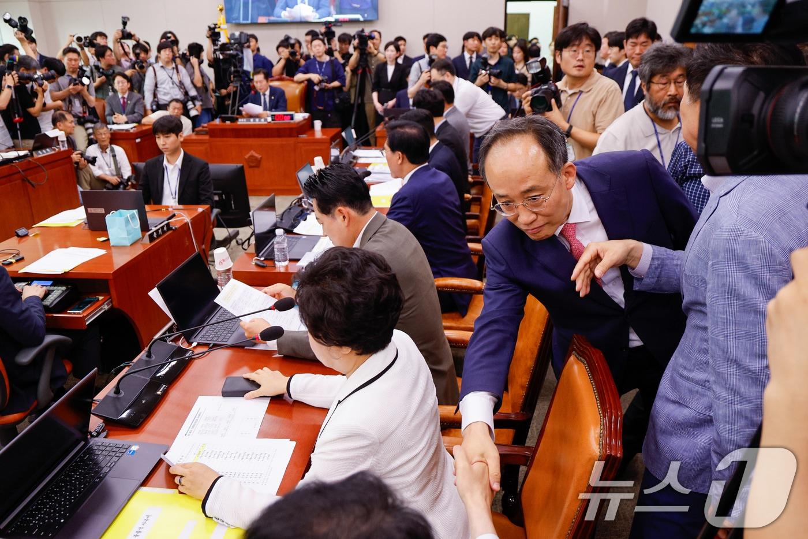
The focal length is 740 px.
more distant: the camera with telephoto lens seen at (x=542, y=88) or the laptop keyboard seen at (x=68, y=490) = the camera with telephoto lens
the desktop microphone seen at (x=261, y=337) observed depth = 6 ft
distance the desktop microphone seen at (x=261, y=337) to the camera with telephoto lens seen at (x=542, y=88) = 5 ft
